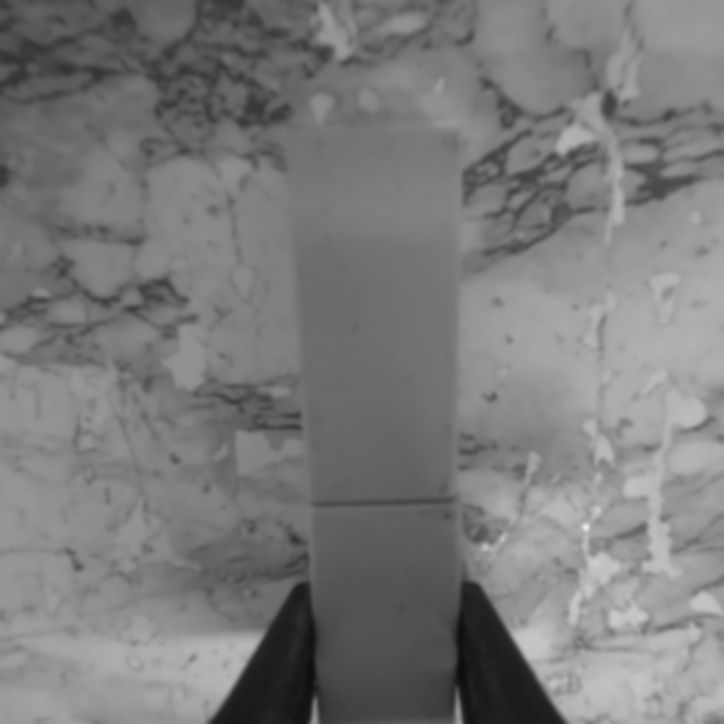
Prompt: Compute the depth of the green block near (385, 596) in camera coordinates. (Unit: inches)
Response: 3.1

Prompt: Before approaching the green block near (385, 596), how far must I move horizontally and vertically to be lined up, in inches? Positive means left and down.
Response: [0.0, -0.6]

